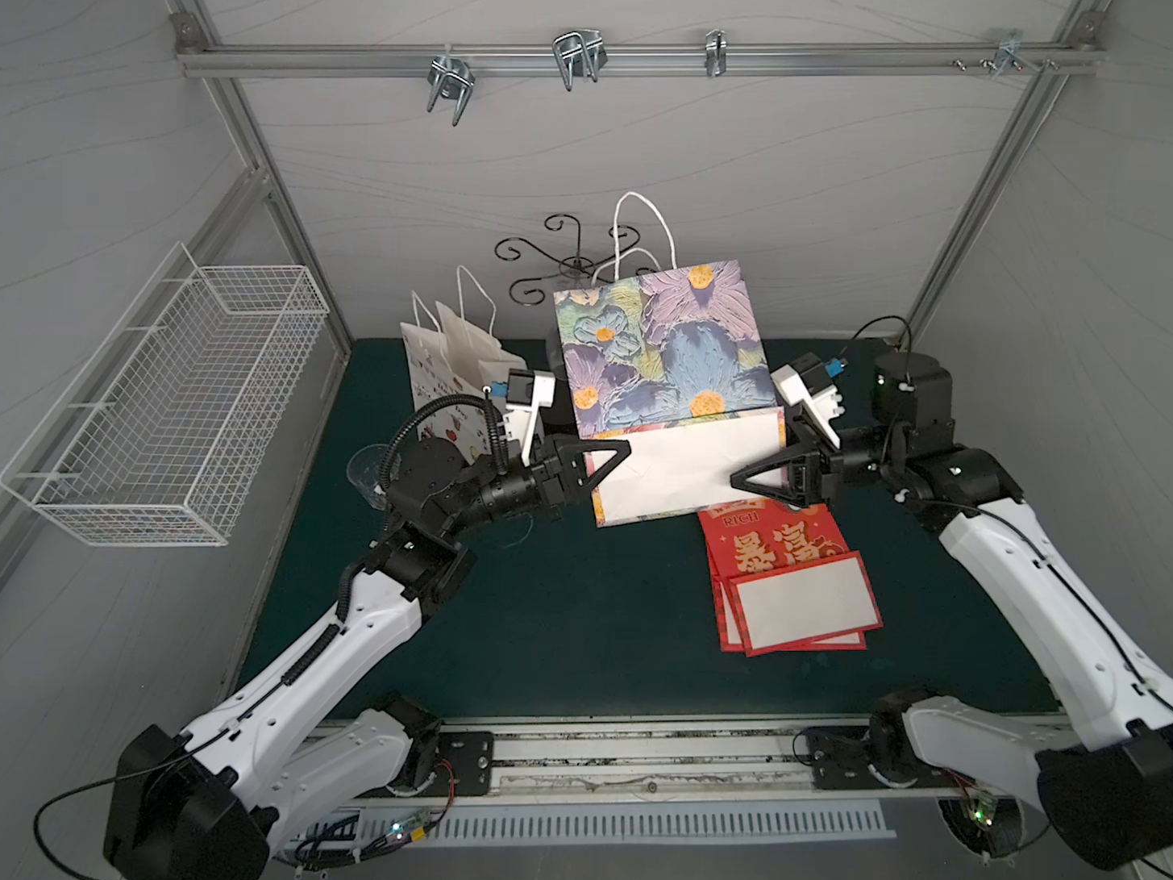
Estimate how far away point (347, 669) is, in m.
0.476
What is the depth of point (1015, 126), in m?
0.907
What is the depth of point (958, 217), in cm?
104.6
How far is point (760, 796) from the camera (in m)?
0.736
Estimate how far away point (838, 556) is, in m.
0.899
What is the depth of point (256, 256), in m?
0.974
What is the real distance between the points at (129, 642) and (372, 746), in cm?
34.6
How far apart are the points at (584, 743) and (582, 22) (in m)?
0.970
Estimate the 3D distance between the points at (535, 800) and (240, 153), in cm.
101.7
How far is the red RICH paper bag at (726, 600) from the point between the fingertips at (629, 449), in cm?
38.7
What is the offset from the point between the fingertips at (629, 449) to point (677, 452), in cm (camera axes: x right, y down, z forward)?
5.0, 0.2, -0.3
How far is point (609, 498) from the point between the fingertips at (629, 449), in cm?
5.6
